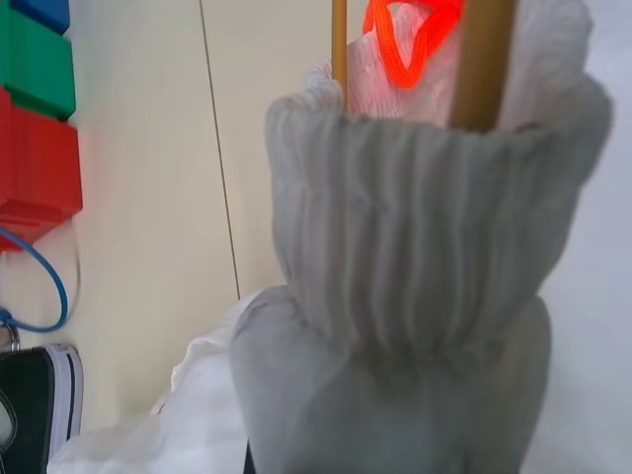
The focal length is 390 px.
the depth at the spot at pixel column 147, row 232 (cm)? 33.7 cm
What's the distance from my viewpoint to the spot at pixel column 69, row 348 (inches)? 14.9 in
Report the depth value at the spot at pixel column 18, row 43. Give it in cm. 42.5 cm
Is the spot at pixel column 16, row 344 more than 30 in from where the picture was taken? no
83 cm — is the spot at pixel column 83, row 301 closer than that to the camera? yes
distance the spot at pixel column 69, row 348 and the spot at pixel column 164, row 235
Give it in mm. 171 mm
